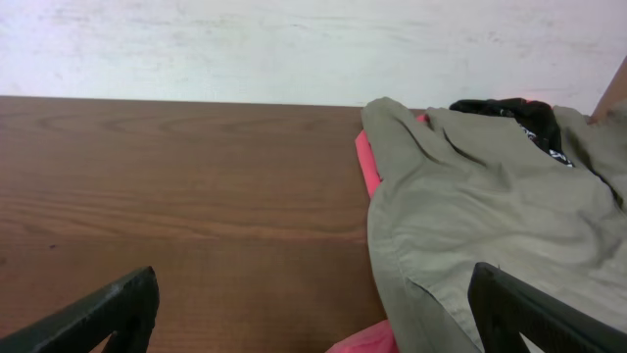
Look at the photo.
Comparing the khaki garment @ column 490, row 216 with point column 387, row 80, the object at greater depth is point column 387, row 80.
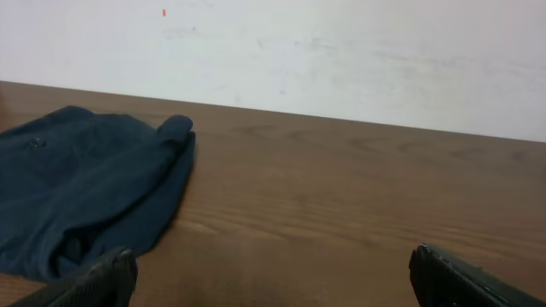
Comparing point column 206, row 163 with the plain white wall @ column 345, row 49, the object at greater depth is the plain white wall @ column 345, row 49.
